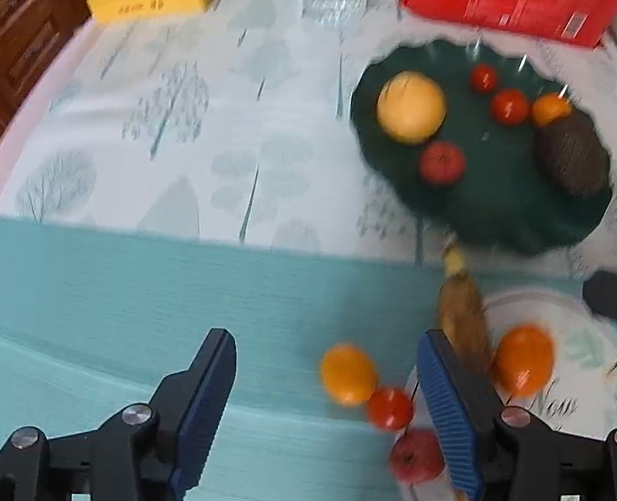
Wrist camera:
nearer item, the point at x=376, y=444 vs the point at x=565, y=210: point at x=376, y=444
the point at x=220, y=362 camera depth (m): 0.107
point-to-point distance the point at x=220, y=362–the point at x=565, y=210 (m): 0.298
the point at x=523, y=241 z-depth (m): 0.257
the point at x=45, y=378–the point at x=202, y=203 distance (m): 0.189
spatial distance the point at x=523, y=241 to the point at x=376, y=444 (m): 0.172
depth reading for the point at x=45, y=378 (m): 0.245
